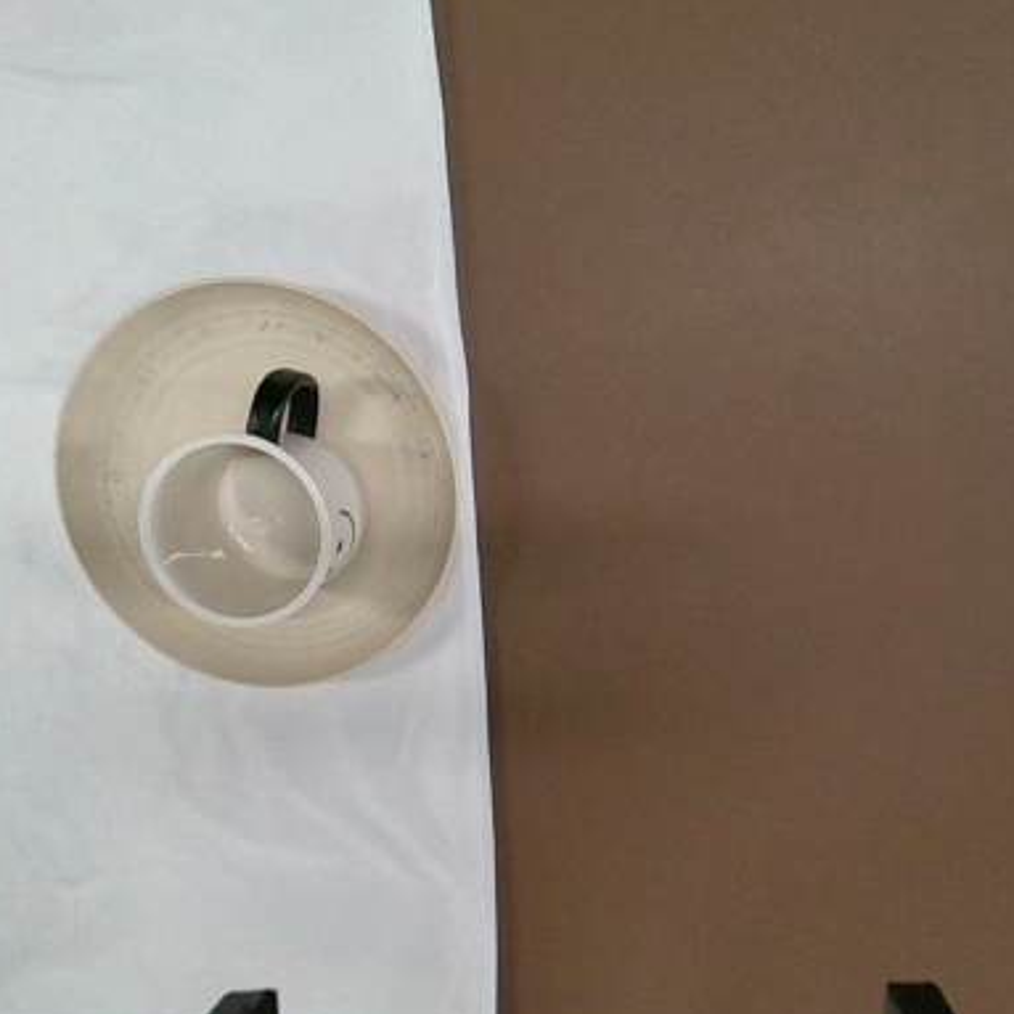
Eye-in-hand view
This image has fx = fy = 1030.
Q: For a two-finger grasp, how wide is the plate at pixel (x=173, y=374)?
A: ~8.9 inches
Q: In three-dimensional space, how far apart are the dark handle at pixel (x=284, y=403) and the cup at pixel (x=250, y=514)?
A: ~3.9 inches
